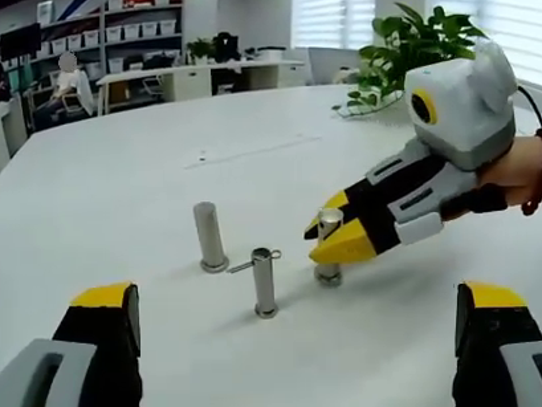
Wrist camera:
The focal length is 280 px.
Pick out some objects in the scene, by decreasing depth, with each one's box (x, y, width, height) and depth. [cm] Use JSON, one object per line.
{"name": "white storage bin", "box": [140, 21, 19, 17], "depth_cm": 421.0}
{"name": "white storage bin", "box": [123, 23, 17, 18], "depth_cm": 403.9}
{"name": "white storage bin", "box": [106, 25, 16, 17], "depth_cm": 385.6}
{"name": "white storage bin", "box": [83, 30, 16, 18], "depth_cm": 367.7}
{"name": "green potted plant", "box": [187, 38, 28, 24], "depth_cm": 313.8}
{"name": "white desk", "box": [97, 60, 208, 55], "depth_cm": 275.1}
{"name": "green potted plant", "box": [333, 3, 152, 114], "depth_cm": 70.6}

